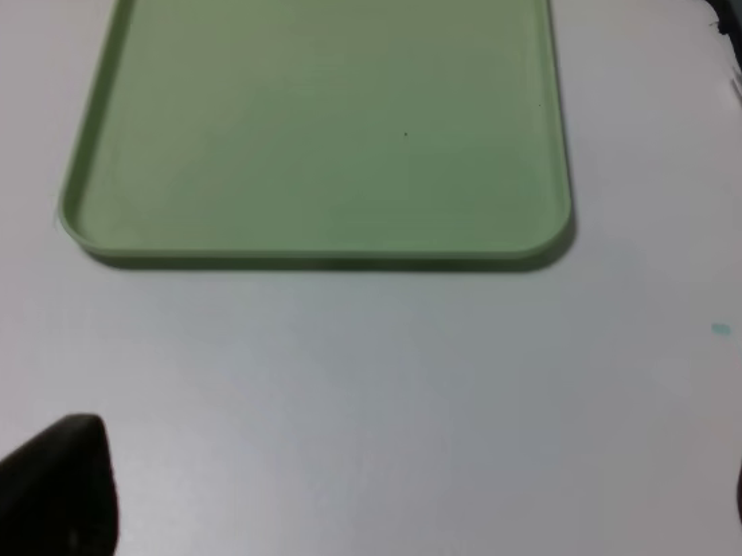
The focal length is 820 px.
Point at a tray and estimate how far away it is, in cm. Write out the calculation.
Location: (321, 101)
Edge pixels: (88, 104), (559, 104)
Apparent size = 559 - 88 = 471 px
Physical size ≈ 26.0 cm
Depth = focal length · physical size / apparent size = 820 · 26.0 / 471 = 45.3 cm
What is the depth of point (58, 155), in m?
0.451
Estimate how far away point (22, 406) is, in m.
0.376
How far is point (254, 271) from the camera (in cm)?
40.6
